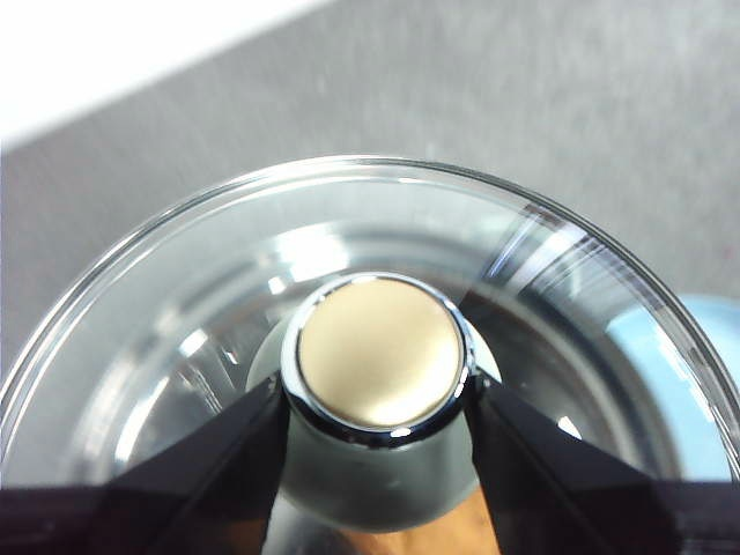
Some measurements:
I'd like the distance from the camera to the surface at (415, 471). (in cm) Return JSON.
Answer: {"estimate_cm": 11.5}
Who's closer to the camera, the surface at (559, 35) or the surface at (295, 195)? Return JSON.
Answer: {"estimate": "surface at (295, 195)"}
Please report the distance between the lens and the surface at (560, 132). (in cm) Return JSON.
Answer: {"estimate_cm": 51.8}
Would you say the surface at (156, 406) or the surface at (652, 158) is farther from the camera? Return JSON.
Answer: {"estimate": "surface at (652, 158)"}
